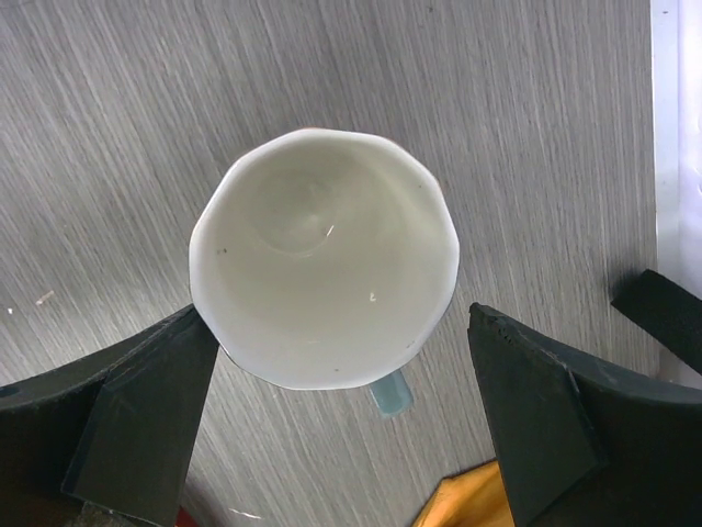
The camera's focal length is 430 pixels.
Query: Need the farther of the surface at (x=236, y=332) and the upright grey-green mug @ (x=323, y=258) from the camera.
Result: the upright grey-green mug @ (x=323, y=258)
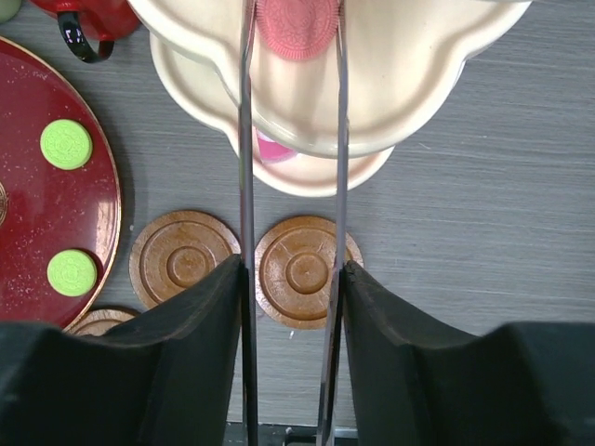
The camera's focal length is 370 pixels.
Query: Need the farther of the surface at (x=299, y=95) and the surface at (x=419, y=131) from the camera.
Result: the surface at (x=419, y=131)
